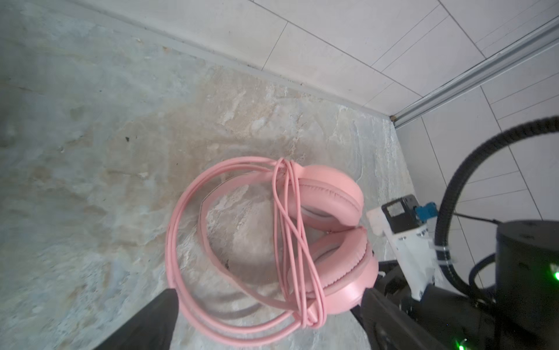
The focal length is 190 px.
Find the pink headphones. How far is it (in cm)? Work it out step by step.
Pixel: (325, 275)
Opposite edges: (166, 269), (361, 226)
Apparent size = √((361 - 166)² + (269 - 226)²) = 200 px
Physical size ≈ 21.3 cm
Depth = focal length · physical size / apparent size = 190 · 21.3 / 200 = 20.2 cm
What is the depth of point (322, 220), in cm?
24.3
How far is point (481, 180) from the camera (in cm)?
45.7
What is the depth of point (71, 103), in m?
0.193
